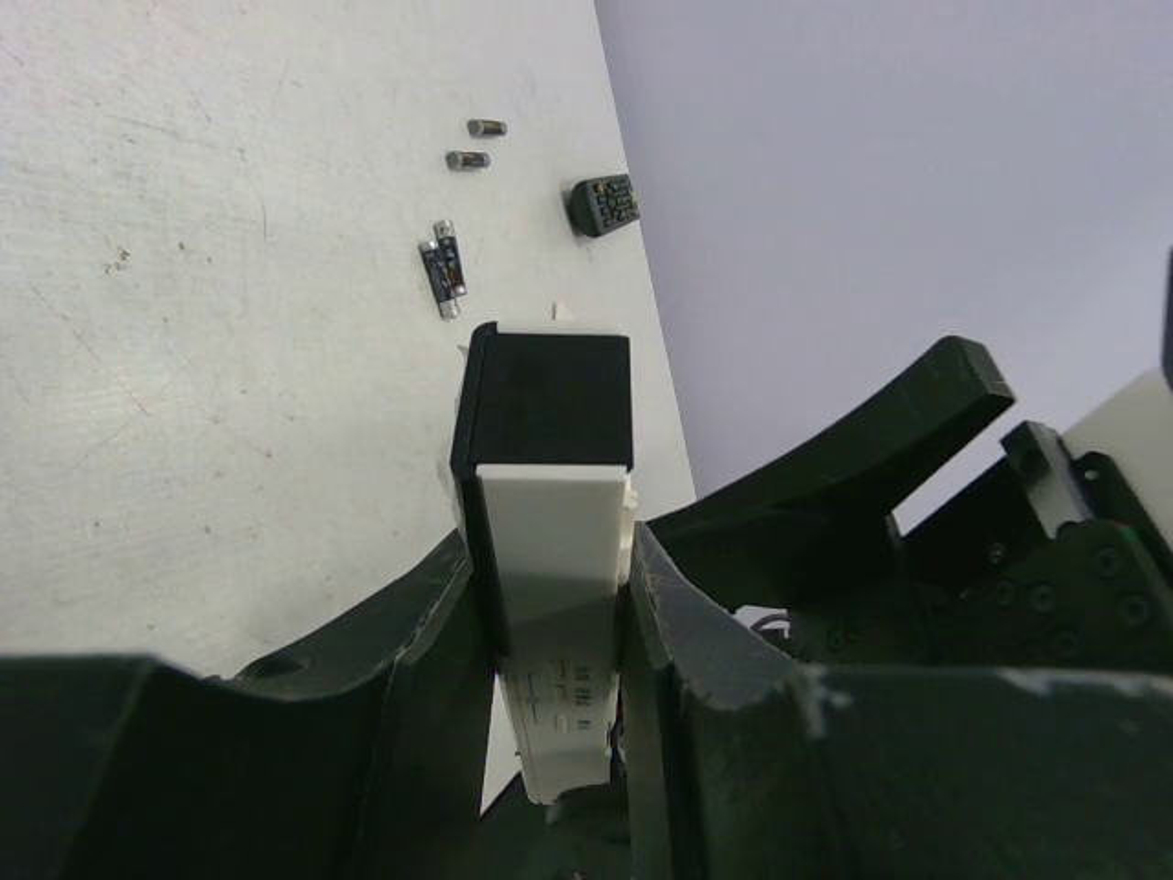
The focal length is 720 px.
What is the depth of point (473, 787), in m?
0.110
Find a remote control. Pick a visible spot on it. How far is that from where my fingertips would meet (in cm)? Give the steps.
Where the fingertips would meet: at (558, 531), depth ~ 14.9 cm
Remote control: at (600, 206), depth ~ 60.7 cm
Ahead = object depth - fingertip depth = 60.7 - 14.9 = 45.8 cm
Right of the fingertips ~ 2.0 cm
Down from the fingertips ~ -22.1 cm
Total distance = sqrt(ahead**2 + right**2 + down**2) = sqrt(45.8**2 + 2.0**2 + (-22.1)**2) = 50.9 cm
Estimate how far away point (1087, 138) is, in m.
0.665
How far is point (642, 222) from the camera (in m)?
0.822
